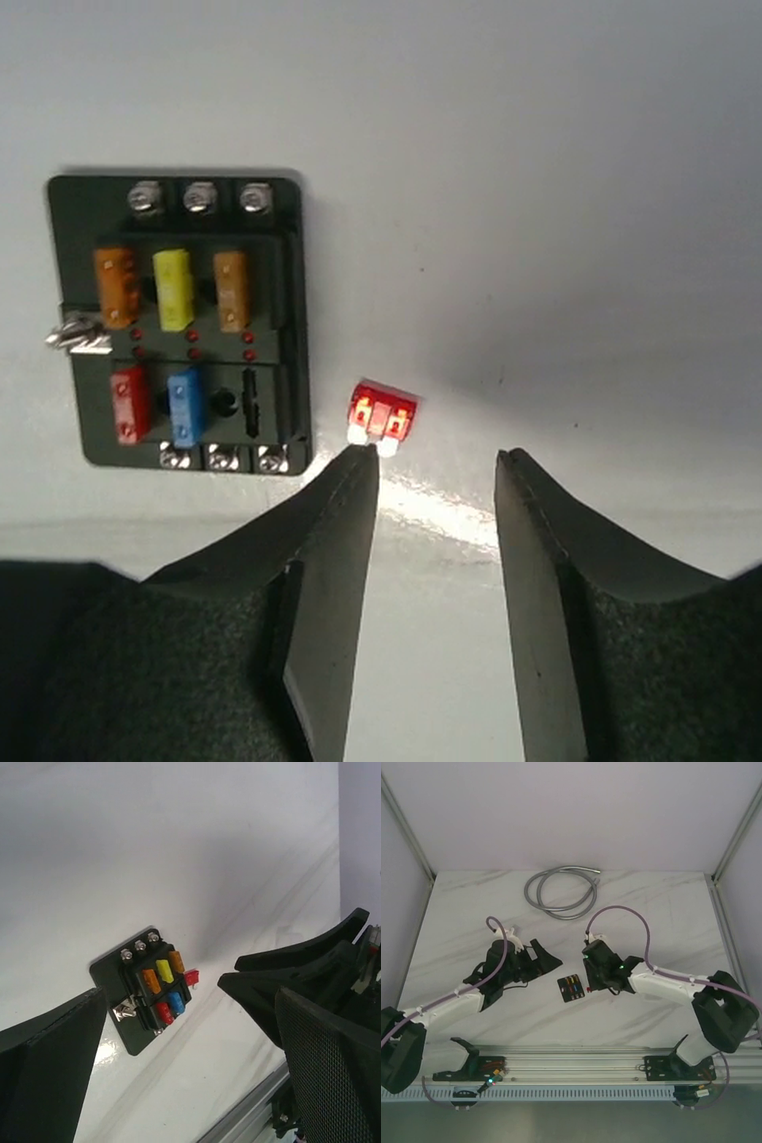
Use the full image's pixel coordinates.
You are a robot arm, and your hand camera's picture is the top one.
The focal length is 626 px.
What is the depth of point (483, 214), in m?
0.166
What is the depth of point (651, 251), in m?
0.165
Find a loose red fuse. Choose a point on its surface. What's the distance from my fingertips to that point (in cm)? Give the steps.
Where the fingertips would meet: at (423, 461), depth: about 14.9 cm
Loose red fuse: at (379, 416), depth: about 18.2 cm
Forward = object depth - fingertip depth = 18.2 - 14.9 = 3.3 cm
Right of the fingertips: about -1.4 cm
Down from the fingertips: about -0.9 cm
Straight-line distance = sqrt(forward^2 + right^2 + down^2) = sqrt(3.3^2 + (-1.4)^2 + (-0.9)^2) = 3.7 cm
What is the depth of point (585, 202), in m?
0.163
